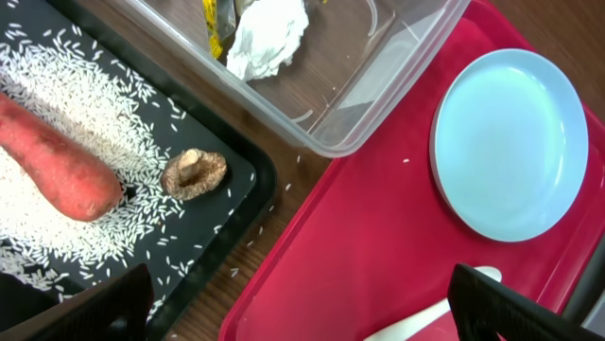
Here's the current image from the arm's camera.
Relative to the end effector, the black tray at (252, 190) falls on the left.
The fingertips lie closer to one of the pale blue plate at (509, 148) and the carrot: the carrot.
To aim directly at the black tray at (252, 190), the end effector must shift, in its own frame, down.
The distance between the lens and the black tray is 10 in.
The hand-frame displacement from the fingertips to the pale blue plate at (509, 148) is 8 in right, 2 in down and 9 in forward.
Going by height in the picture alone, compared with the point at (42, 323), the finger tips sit higher.
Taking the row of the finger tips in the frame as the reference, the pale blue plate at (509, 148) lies above it.
